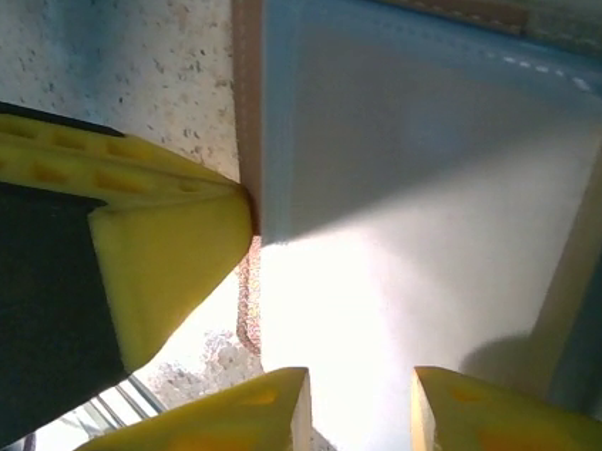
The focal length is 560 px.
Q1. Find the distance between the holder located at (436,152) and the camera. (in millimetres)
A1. 77 millimetres from the camera.

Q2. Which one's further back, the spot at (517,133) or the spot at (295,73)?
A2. Looks like the spot at (295,73).

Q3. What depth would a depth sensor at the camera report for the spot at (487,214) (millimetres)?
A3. About 74 millimetres from the camera.

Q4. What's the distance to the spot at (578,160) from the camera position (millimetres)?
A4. Roughly 62 millimetres from the viewpoint.

